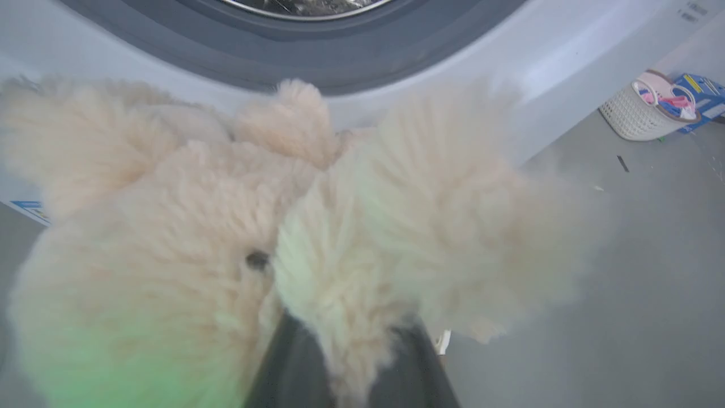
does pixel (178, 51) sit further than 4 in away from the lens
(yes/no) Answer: yes
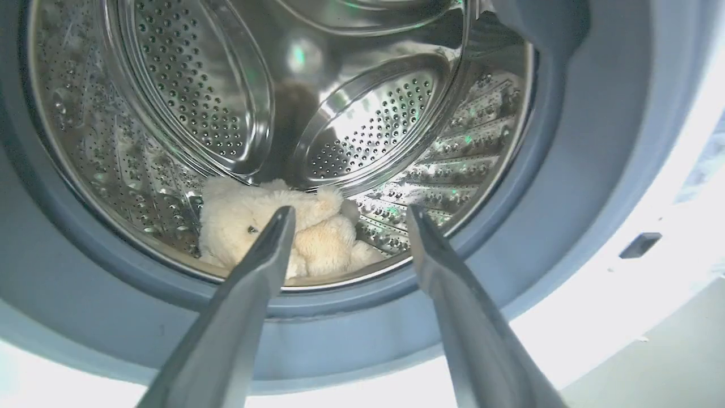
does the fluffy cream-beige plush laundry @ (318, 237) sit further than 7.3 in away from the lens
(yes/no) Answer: yes
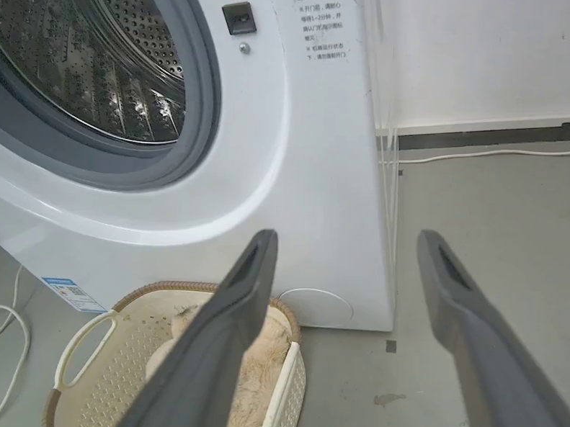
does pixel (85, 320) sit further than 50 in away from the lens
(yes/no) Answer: no
